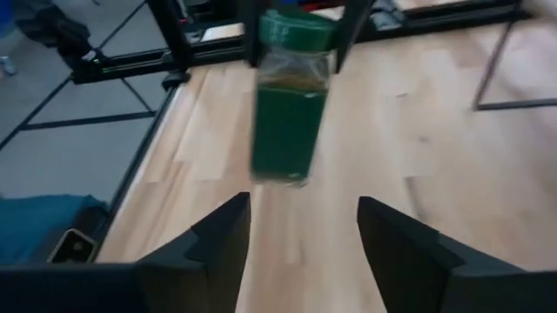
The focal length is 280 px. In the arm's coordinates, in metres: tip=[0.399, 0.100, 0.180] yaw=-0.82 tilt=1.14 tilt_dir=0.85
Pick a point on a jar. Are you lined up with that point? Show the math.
Jar: pixel (290, 113)
Where the gripper would land if lowered vertically: below the image
Gap right in the image ~ -0.006 m
Gap up in the image ~ 0.071 m
Image right, in the arm's axes = (cos(yaw), sin(yaw)) = (cos(-0.82), sin(-0.82)) = (0.682, -0.731)
Image up, in the arm's axes = (-sin(yaw), cos(yaw)) = (0.731, 0.682)
Move = gap right * image right + gap up * image up = -0.006 * (0.682, -0.731) + 0.071 * (0.731, 0.682) = (0.048, 0.053) m
New position = tip + move = (0.399, 0.100) + (0.048, 0.053) = (0.447, 0.153) m
Length of the move = sqrt(0.048**2 + 0.053**2) = 0.072 m
Lined up (within 0.02 m)? 0.072 >= 0.02, so no
